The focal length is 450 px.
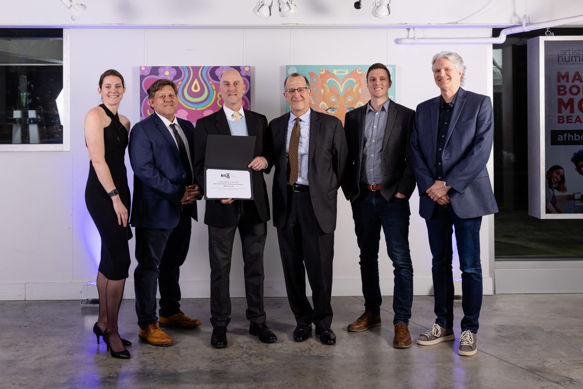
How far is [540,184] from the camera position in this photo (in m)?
4.70

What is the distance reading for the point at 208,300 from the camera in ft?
14.9

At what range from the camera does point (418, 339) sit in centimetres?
329

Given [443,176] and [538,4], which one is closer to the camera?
[443,176]

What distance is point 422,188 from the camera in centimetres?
318

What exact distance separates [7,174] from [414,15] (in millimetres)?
4413

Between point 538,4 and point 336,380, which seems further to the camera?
point 538,4

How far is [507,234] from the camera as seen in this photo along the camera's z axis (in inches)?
201

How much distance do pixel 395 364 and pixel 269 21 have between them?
3.33 m

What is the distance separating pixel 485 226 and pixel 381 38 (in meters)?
2.22

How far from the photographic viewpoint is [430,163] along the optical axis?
125 inches

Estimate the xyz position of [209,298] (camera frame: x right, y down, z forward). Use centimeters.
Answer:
(-84, 108, 462)

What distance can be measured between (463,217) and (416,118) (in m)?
0.79

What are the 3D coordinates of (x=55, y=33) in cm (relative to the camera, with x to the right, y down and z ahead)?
(-241, -164, 457)

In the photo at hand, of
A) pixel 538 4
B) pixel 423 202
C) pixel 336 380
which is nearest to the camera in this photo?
pixel 336 380

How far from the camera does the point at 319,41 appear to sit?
4.58 m

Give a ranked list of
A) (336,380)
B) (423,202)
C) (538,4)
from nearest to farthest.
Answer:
(336,380), (423,202), (538,4)

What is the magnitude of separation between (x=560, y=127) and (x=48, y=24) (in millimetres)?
5327

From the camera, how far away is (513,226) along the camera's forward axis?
5.05m

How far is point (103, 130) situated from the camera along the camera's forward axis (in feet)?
10.1

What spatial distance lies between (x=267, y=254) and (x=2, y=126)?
3.03 m

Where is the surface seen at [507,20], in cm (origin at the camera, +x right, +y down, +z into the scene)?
(216, -174, 449)

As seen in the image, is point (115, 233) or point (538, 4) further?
point (538, 4)
